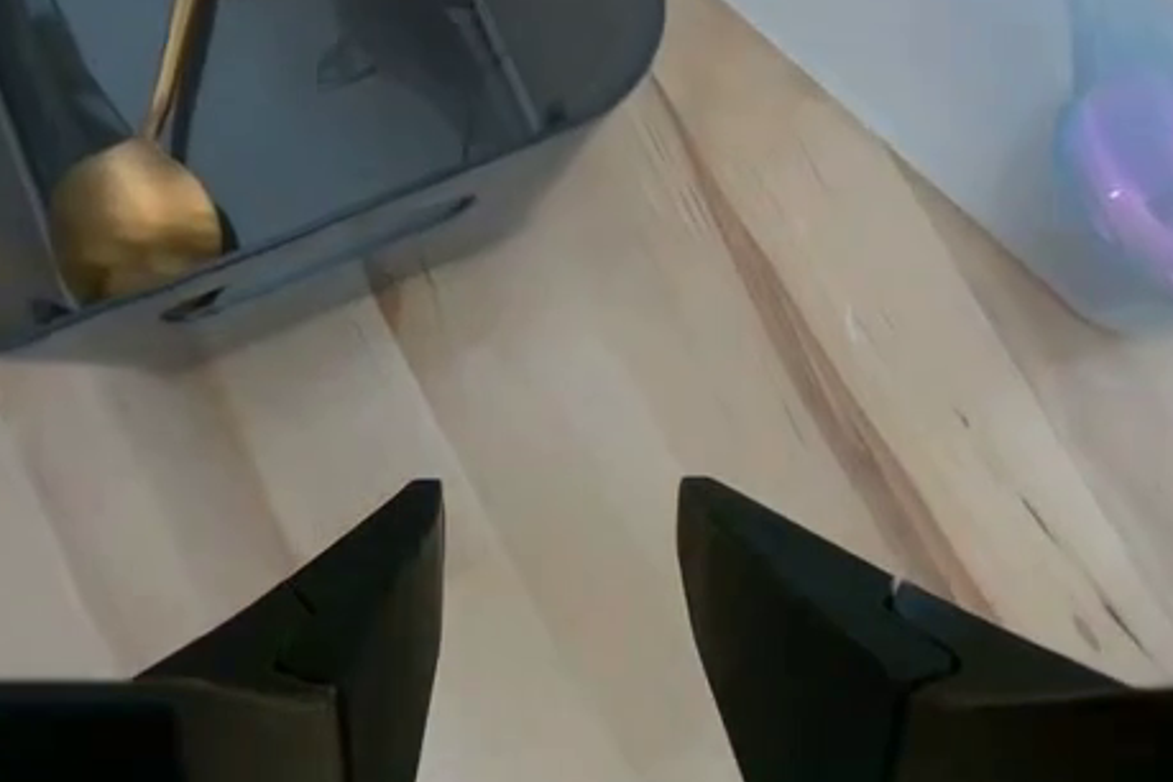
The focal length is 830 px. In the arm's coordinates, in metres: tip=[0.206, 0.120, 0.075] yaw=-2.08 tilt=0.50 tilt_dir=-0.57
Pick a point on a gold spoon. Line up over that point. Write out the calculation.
Gold spoon: at (139, 231)
Where the gripper would land: (527, 499)
Error right in the picture ≈ -0.088 m
Error up in the picture ≈ 0.059 m
Picture right, in the arm's axes = (cos(yaw), sin(yaw)) = (cos(-2.08), sin(-2.08)) = (-0.487, -0.873)
Picture up, in the arm's axes = (-sin(yaw), cos(yaw)) = (0.873, -0.487)
Move = error right * picture right + error up * picture up = -0.088 * (-0.487, -0.873) + 0.059 * (0.873, -0.487) = (0.094, 0.048) m
New position = tip + move = (0.206, 0.120) + (0.094, 0.048) = (0.300, 0.168) m
Distance to move = sqrt(0.094^2 + 0.048^2) = 0.106 m
Already lined up (within 0.02 m)? 0.106 >= 0.02, so no
